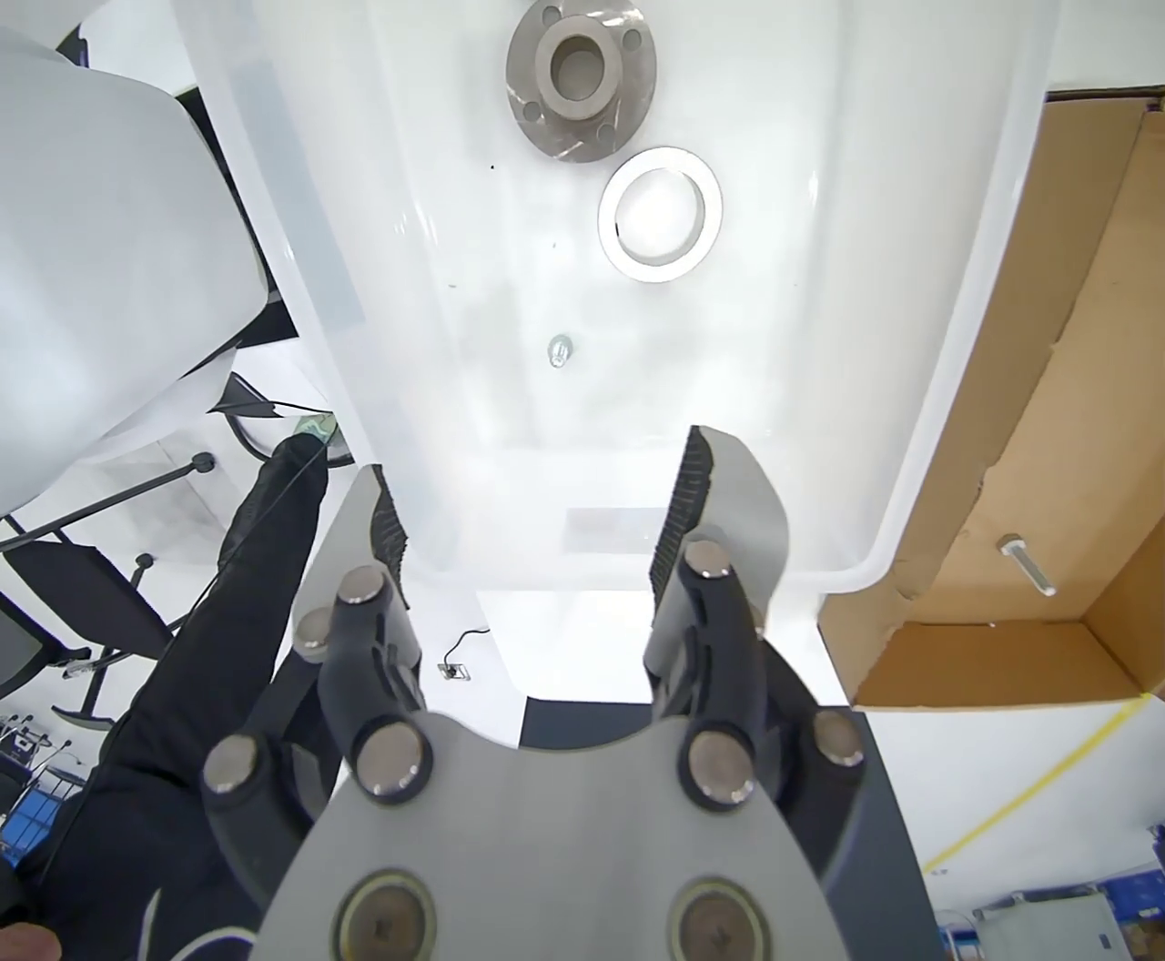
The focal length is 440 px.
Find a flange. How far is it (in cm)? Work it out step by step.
Pixel: (630, 100)
Edge pixels: (505, 81), (655, 81)
Apparent span = 655 − 505 = 150 px
Actual span ≈ 5.6 cm
Depth = focal length × actual span / apparent span = 440 × 5.6 / 150 = 16.4 cm
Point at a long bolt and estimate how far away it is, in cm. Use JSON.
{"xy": [1027, 566], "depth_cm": 24.6}
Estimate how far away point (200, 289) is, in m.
0.24
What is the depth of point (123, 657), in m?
1.24
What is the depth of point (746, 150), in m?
0.17
